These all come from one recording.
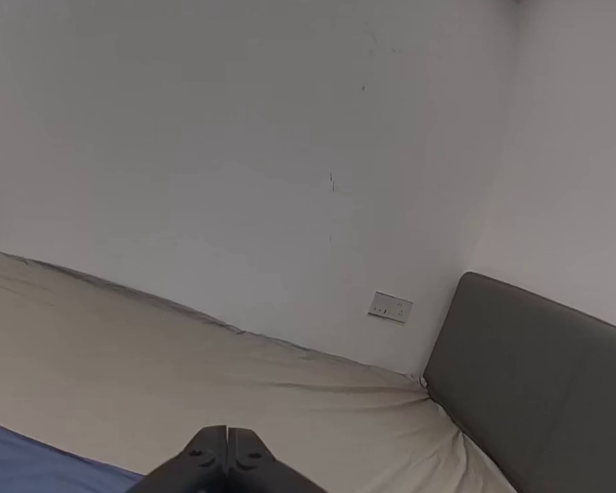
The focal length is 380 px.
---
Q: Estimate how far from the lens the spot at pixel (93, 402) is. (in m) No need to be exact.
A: 0.6 m.
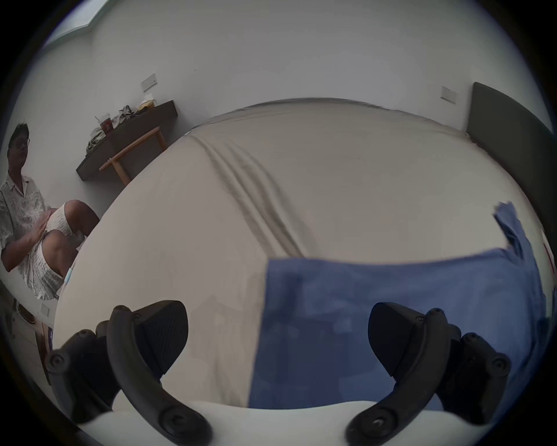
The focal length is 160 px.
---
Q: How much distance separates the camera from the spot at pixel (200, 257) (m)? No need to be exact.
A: 0.2 m.
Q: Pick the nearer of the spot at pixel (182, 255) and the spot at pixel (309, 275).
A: The spot at pixel (309, 275).
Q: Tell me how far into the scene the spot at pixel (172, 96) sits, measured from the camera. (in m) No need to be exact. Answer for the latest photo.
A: 0.8 m.
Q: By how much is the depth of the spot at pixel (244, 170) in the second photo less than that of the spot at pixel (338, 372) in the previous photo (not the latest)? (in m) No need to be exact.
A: 1.0 m.
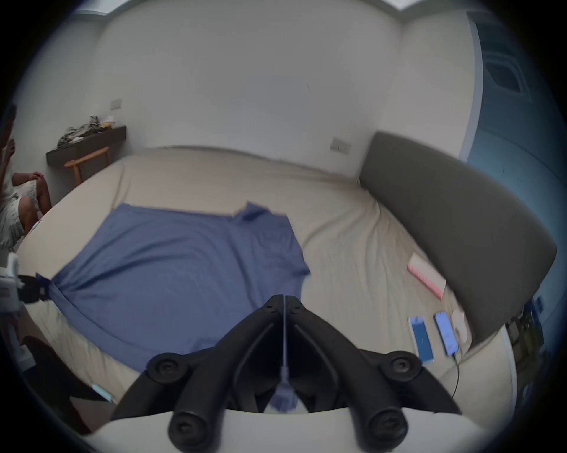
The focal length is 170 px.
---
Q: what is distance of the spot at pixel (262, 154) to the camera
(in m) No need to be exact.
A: 1.3 m.
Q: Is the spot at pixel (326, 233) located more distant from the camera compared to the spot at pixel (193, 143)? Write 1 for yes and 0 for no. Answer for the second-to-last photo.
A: 0
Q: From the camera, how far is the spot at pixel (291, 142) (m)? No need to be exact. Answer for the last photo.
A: 1.2 m.
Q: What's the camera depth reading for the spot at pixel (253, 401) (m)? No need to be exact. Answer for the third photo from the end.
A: 0.9 m.
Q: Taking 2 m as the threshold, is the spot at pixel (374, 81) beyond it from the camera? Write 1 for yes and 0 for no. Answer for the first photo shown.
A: 0
